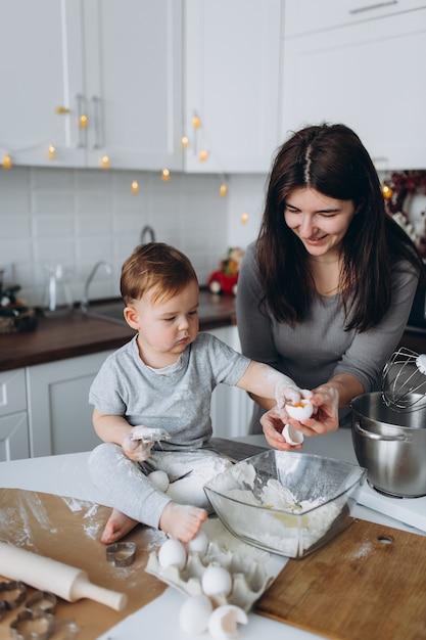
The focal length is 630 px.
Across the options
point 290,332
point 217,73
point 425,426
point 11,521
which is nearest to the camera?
point 11,521

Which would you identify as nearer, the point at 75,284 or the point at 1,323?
the point at 1,323

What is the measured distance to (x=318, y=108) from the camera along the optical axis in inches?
90.7

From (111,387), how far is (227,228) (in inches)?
87.7

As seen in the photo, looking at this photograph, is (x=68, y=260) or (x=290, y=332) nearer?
(x=290, y=332)

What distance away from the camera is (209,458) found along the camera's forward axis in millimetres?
1057

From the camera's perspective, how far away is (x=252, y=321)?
60.4 inches

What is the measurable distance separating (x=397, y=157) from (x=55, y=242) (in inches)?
52.1

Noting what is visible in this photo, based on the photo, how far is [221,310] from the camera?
2.54 meters

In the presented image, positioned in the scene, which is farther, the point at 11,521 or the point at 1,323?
the point at 1,323

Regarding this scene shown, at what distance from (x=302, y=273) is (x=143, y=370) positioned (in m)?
0.54

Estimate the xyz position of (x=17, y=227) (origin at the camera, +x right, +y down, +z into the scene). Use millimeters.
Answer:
(-732, -347, 2369)

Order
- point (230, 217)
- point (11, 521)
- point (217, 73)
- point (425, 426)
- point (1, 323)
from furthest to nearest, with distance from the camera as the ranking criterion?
point (230, 217) > point (217, 73) > point (1, 323) > point (425, 426) > point (11, 521)

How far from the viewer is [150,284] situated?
3.46 ft

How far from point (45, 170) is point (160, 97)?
53 cm

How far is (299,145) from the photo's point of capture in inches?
50.4

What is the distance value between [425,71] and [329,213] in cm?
104

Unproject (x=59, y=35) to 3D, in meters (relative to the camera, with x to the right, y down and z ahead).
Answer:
(-0.51, -0.94, 2.09)

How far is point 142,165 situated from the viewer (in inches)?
96.1

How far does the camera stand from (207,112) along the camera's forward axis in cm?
256

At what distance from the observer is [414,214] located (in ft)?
8.27

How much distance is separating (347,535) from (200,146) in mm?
1988

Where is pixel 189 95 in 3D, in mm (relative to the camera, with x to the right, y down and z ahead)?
(-95, -908, 2559)
